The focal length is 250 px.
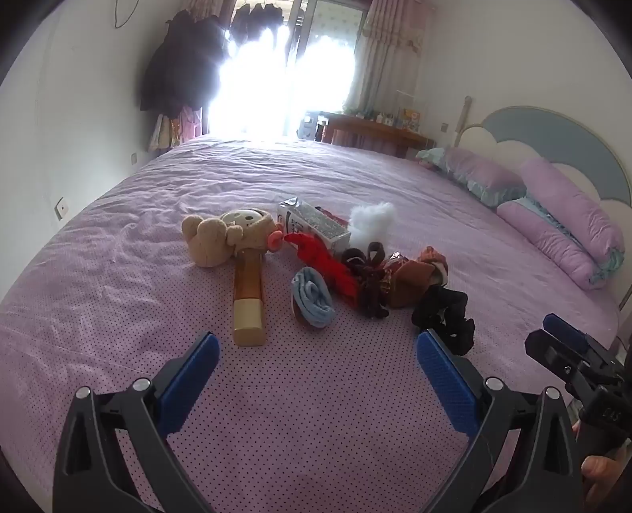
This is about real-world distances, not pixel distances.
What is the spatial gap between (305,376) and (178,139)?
2194mm

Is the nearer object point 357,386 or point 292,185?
point 357,386

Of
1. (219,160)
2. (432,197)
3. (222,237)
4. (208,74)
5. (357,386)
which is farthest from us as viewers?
(208,74)

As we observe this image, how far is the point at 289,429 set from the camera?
0.487ft

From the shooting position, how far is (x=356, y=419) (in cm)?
16.2

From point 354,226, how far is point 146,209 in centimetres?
36.6

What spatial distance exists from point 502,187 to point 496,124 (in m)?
0.761

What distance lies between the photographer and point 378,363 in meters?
0.210

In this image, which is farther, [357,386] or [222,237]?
[222,237]

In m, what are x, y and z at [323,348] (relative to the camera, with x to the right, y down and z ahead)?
(0.007, 0.085, 0.216)

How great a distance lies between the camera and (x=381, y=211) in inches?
13.29

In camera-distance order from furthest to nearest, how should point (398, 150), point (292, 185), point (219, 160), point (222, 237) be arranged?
point (398, 150) > point (219, 160) > point (292, 185) > point (222, 237)

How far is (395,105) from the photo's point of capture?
2.156m

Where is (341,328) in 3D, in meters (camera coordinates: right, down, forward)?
(0.026, 0.073, 0.241)

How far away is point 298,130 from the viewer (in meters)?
2.025

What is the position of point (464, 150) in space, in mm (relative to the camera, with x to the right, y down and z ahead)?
(950, -691, 1263)

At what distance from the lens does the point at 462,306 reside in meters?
0.222

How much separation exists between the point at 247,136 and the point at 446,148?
123.4 cm

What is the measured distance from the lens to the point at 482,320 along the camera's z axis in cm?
28.9

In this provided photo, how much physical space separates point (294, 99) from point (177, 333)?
8.523 ft

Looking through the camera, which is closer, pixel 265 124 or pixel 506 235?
pixel 506 235

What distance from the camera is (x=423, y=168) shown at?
1437 millimetres

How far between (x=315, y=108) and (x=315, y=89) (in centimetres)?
42.5
